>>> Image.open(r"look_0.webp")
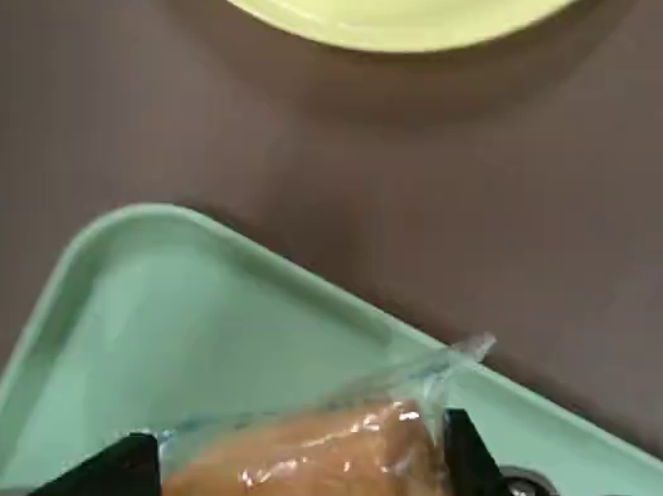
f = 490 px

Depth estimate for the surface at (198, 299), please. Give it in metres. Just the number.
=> 0.165
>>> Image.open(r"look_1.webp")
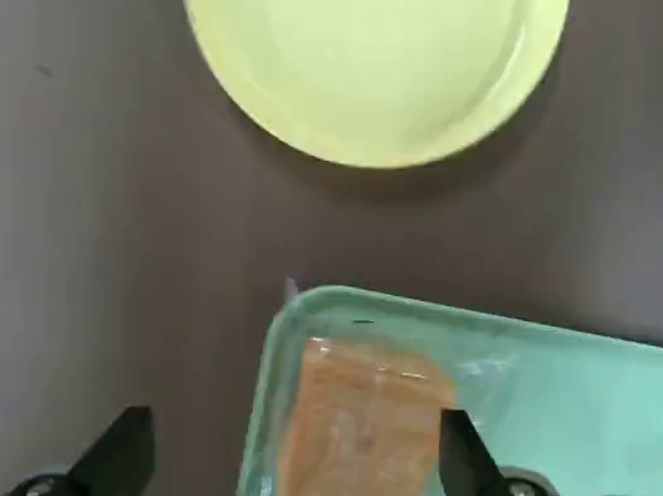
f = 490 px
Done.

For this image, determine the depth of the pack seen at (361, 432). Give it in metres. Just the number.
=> 0.217
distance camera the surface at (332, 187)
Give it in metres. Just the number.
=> 0.258
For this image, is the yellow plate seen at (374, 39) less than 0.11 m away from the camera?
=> No.
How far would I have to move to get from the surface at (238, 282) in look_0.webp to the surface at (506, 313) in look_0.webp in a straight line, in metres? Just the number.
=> 0.093
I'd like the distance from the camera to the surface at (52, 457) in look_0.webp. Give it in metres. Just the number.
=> 0.168
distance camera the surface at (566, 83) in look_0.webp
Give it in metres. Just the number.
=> 0.164
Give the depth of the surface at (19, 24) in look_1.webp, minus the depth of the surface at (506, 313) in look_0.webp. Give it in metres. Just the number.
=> 0.077
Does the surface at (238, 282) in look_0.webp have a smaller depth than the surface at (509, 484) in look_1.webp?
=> No.
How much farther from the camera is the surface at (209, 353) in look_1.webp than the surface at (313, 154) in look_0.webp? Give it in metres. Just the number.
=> 0.095
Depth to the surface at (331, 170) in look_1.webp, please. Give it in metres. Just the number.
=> 0.257
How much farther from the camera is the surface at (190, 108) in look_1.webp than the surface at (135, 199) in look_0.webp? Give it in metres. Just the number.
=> 0.088
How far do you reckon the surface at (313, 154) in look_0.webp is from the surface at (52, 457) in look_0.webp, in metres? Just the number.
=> 0.141
